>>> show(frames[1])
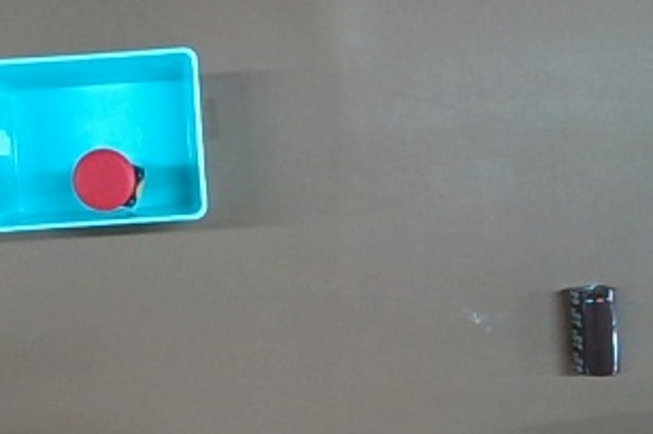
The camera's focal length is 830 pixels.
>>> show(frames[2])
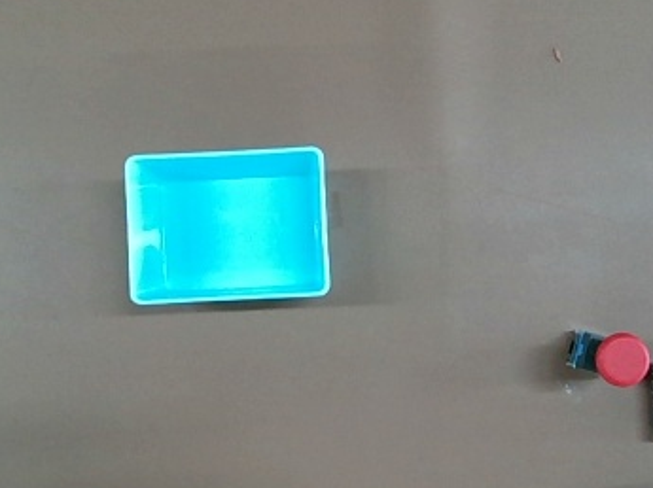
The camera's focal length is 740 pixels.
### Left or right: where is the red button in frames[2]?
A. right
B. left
A.

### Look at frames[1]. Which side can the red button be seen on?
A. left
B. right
A.

